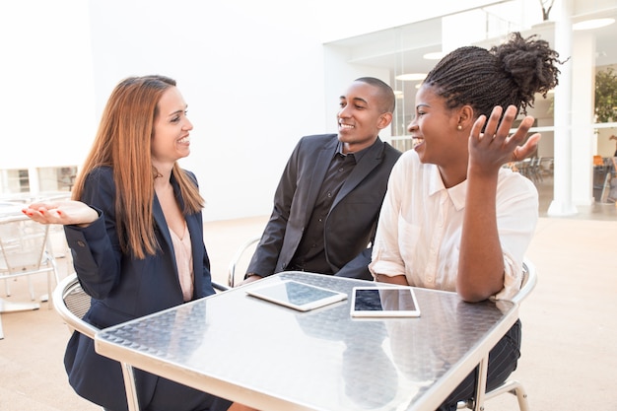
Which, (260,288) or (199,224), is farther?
(199,224)

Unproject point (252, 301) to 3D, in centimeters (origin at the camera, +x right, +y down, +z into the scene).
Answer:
(-14, 24, 125)

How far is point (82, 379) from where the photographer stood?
140 centimetres

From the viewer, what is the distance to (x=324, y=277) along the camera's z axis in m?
1.48

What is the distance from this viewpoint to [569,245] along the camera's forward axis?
6105mm

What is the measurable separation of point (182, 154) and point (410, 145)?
8904 mm

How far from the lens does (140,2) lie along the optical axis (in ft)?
27.7

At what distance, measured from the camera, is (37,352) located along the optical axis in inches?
125

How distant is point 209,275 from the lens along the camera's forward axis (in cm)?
192

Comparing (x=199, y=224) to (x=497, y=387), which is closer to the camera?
(x=497, y=387)

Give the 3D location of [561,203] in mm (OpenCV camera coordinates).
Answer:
(4318, -34, 8570)

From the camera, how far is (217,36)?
9.37 meters

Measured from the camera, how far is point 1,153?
8273mm

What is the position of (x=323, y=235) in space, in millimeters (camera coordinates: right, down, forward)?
(70, 135, 2295)

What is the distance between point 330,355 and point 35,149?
29.3 feet

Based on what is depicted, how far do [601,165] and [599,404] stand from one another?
279 inches

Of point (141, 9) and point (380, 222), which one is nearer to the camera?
point (380, 222)

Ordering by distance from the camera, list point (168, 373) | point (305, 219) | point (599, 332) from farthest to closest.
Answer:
point (599, 332) → point (305, 219) → point (168, 373)

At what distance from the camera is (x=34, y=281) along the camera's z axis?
5082 mm

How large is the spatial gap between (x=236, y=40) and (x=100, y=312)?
8.86m

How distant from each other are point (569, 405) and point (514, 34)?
1724 mm

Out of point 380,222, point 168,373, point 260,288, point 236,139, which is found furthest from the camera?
point 236,139

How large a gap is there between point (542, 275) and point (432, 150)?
150 inches
